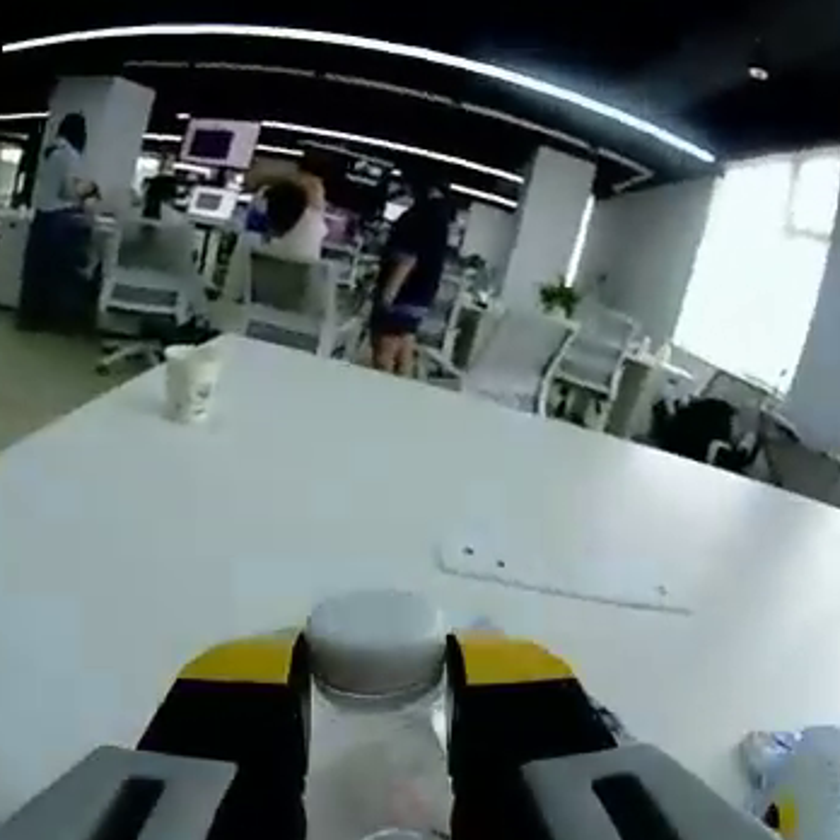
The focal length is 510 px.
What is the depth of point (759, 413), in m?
2.16
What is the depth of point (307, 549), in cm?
43.2
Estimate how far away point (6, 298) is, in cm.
311.6
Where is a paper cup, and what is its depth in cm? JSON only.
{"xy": [191, 365], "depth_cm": 57.8}
